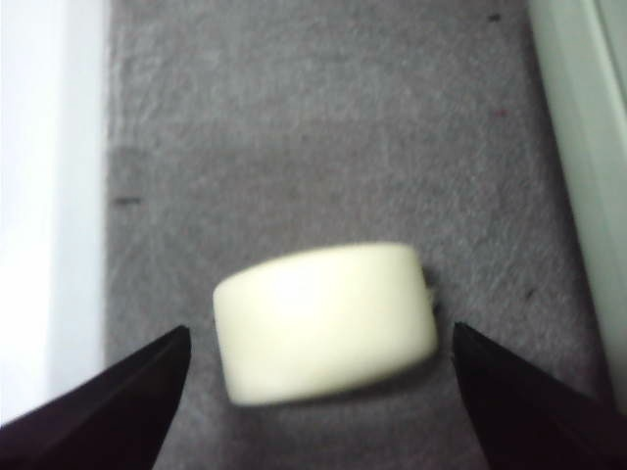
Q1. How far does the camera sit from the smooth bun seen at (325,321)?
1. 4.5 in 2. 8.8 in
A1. 1

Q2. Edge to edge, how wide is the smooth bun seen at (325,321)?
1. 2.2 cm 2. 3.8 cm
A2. 2

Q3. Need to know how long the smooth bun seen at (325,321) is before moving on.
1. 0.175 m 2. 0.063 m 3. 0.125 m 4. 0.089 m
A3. 2

